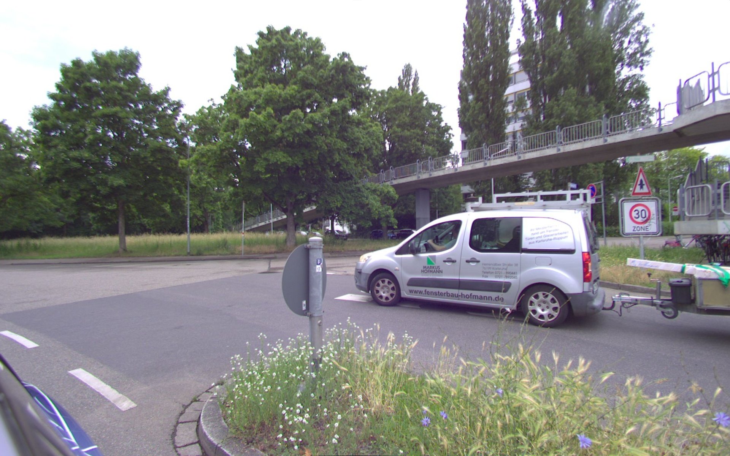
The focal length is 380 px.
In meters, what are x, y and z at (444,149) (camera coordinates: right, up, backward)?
(8.73, 7.71, -38.90)

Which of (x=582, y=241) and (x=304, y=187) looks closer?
(x=582, y=241)

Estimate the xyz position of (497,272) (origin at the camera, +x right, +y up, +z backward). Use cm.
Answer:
(212, -68, -585)

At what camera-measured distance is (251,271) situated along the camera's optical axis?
45.2 feet

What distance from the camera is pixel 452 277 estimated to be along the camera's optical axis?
20.5ft

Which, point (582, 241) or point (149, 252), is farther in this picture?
point (149, 252)

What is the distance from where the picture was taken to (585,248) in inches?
207

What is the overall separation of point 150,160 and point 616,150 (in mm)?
24679

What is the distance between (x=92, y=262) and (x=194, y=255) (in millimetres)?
5345

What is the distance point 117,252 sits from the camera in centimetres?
2441

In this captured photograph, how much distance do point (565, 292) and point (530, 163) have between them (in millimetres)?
19330

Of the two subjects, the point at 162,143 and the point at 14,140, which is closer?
the point at 162,143

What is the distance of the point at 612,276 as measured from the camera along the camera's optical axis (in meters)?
5.10

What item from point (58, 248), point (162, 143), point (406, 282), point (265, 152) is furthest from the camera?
point (58, 248)

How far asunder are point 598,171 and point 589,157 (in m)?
26.3

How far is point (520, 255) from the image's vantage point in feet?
18.6

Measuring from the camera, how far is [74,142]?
814 inches

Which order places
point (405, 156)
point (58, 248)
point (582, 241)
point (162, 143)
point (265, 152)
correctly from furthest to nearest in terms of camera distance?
1. point (405, 156)
2. point (58, 248)
3. point (162, 143)
4. point (265, 152)
5. point (582, 241)

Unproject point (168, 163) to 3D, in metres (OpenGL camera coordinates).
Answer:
(-11.02, 3.55, -21.88)

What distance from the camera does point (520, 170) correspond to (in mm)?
23283

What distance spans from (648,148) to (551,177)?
77.2ft

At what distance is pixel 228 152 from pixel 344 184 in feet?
24.6

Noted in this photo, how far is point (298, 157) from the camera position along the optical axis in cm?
2014
